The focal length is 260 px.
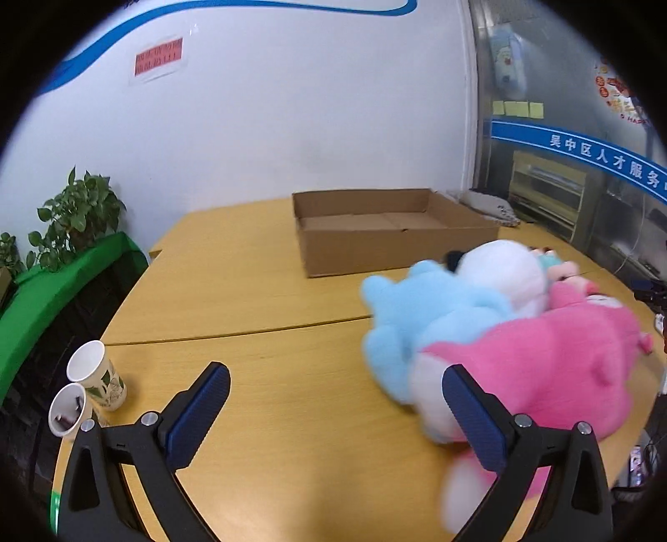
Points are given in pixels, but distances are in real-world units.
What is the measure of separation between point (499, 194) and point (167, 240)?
1.41 meters

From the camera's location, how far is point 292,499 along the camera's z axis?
0.530 ft

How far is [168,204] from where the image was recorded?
91.9 cm

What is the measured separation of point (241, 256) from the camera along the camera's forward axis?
0.53m

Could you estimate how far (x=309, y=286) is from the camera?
424 millimetres

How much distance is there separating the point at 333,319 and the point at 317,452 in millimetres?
189

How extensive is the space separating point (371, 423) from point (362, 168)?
107.2 cm

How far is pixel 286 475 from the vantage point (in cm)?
18.1

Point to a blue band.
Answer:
[584,152]

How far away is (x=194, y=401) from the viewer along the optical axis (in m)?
0.08

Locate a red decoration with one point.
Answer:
(621, 98)

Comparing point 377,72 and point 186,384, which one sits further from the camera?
point 377,72

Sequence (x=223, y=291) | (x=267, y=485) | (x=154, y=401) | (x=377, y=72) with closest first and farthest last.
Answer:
(x=267, y=485) < (x=154, y=401) < (x=223, y=291) < (x=377, y=72)

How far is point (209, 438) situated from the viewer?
20.4 centimetres

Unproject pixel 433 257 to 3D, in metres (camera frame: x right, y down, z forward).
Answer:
(0.189, -0.061, 0.473)

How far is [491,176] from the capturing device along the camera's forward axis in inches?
41.56

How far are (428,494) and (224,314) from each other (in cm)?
35.1

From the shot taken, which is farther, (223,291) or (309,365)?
(223,291)

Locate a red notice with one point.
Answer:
(159, 57)

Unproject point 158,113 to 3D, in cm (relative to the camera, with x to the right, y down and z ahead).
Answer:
(-73.4, -72.9, 68.3)
